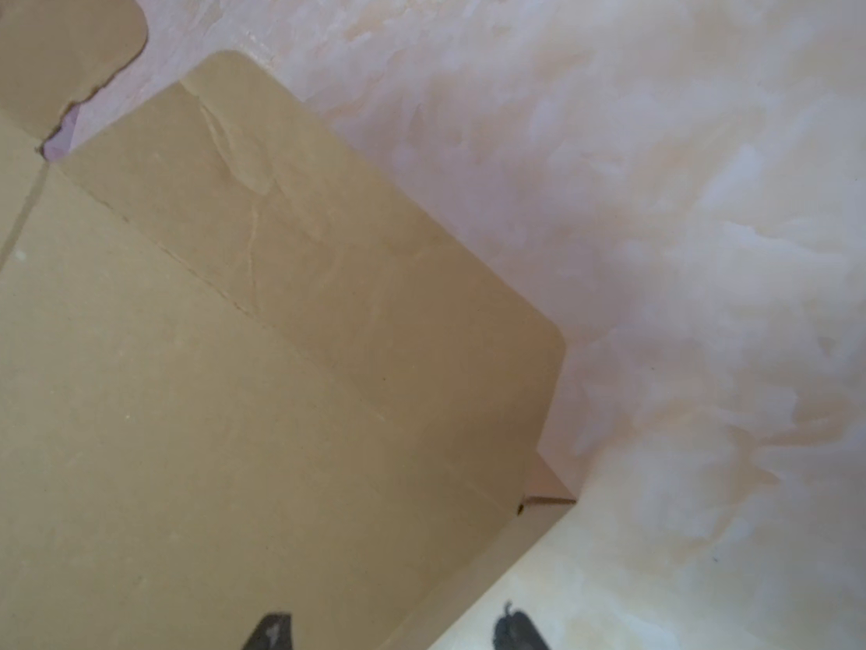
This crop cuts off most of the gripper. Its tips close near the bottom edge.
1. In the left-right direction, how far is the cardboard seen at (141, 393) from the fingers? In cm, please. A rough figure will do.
7 cm to the left.
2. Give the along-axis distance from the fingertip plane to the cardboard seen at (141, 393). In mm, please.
54 mm.
